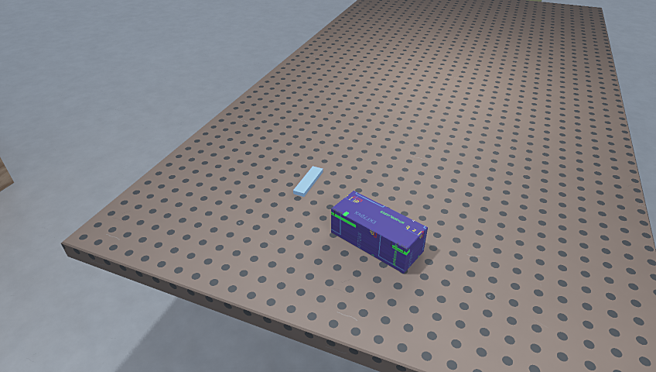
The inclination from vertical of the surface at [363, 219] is 89°.
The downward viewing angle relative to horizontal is 38°.
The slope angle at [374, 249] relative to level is 90°.
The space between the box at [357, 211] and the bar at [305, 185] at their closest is 0.081 m.
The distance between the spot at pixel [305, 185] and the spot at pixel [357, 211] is 0.134 m.
